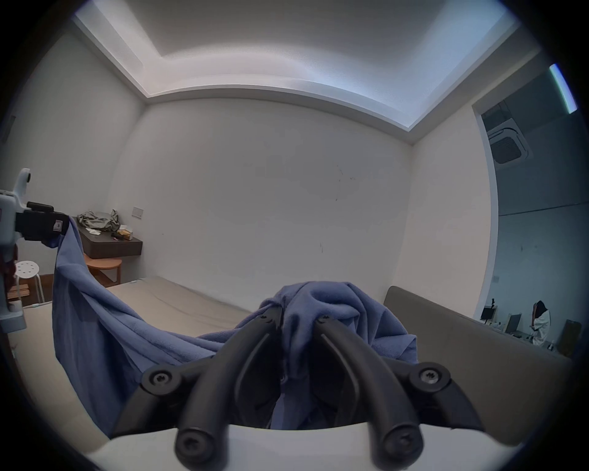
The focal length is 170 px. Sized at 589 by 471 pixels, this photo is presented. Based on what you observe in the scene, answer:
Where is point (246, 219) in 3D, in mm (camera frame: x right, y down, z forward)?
(-366, -126, 1296)

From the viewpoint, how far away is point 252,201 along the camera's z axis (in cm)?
130.0

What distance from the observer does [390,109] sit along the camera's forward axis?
1.235 metres

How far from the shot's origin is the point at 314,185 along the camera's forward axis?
131.0cm

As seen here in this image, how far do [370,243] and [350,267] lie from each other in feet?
0.825

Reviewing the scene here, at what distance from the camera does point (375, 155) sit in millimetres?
1324

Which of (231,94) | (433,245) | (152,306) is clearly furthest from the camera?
(231,94)

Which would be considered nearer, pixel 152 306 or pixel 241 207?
pixel 152 306

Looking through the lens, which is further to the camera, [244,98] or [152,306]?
[244,98]

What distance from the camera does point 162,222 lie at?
1.286 m

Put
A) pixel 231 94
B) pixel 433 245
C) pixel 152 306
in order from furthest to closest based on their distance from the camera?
pixel 231 94 > pixel 433 245 > pixel 152 306

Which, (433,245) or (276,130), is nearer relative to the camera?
(433,245)

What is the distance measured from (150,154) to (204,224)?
1.117 meters

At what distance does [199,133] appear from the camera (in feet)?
4.291

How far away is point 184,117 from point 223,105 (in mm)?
458

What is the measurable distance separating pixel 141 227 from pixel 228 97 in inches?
61.05

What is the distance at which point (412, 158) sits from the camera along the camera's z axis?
1.322 m

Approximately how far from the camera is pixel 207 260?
1283mm

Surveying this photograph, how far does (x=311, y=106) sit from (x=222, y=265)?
5.179 feet

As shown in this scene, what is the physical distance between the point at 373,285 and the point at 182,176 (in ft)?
6.208

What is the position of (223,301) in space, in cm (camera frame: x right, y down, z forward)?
(-57.2, 53.4, 127.6)

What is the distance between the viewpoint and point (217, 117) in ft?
4.310

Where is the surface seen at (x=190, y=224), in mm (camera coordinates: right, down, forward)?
(-861, -94, 1289)
